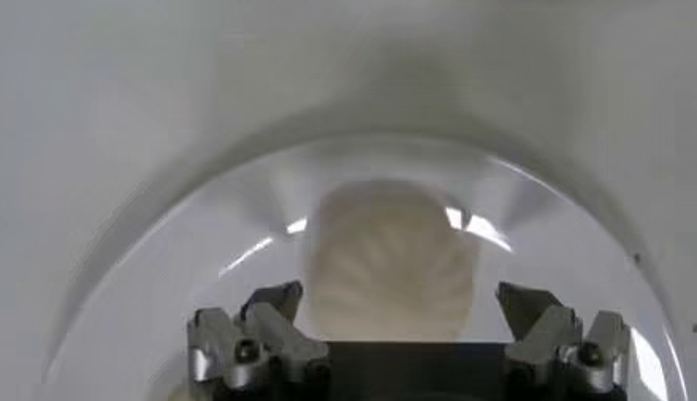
Operator: What's the depth to the point at x=266, y=87?
Robot: Estimated at 26.0cm.
Operator: depth of the point at x=247, y=32
Robot: Around 25.9cm.
Operator: Check whether the distance from the camera to the point at x=287, y=229 exceeds 40cm. Return a boolean.
Robot: False
Operator: How far is it from the point at x=639, y=126 over to the point at x=247, y=32?
Robot: 21.6cm
